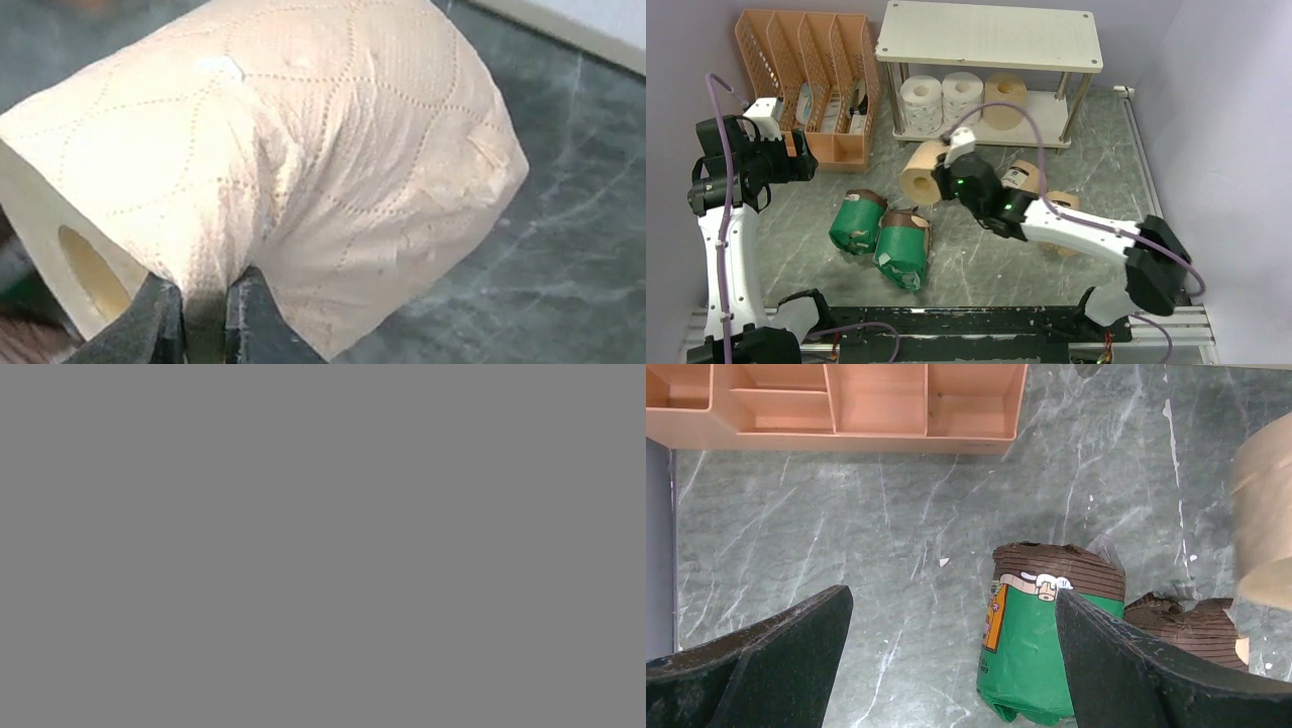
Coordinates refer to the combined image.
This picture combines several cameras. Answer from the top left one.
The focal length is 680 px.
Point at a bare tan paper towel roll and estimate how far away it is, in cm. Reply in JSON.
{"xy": [264, 150], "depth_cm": 14.5}
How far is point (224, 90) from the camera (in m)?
0.151
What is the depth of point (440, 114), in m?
0.165
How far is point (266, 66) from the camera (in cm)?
15.5
